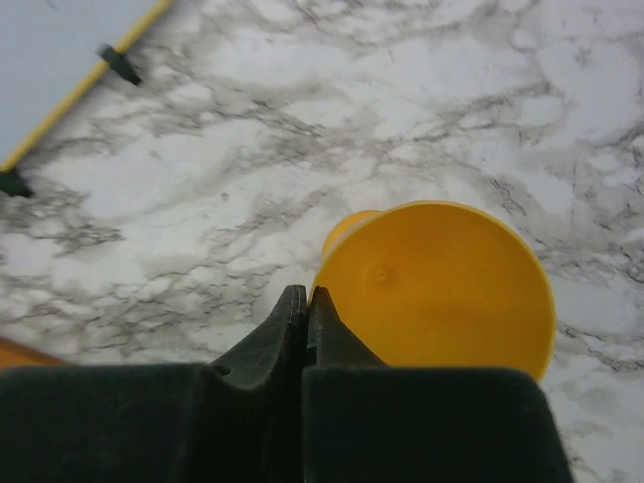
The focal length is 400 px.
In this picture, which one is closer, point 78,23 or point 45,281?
point 78,23

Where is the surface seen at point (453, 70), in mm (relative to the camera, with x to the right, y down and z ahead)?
(114, -155, 349)

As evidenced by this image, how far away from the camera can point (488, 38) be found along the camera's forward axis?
1.144 feet

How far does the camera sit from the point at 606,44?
13.34 inches

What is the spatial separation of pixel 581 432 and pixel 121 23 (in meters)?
0.522

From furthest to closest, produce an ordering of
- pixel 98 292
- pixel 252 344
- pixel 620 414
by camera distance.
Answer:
pixel 98 292 → pixel 620 414 → pixel 252 344

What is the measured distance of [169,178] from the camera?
0.366 metres

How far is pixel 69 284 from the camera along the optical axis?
36.7cm

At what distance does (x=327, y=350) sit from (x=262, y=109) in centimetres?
32.1

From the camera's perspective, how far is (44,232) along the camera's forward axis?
37.3 cm

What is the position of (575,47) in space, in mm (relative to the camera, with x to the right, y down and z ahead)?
(219, -172, 341)

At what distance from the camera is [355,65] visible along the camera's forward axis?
1.174 ft

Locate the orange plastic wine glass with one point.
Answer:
[433,292]

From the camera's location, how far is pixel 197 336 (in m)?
0.352

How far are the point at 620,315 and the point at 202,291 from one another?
0.356 meters

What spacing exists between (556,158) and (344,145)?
183 mm

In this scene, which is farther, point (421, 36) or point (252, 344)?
point (421, 36)

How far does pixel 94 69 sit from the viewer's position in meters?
0.352
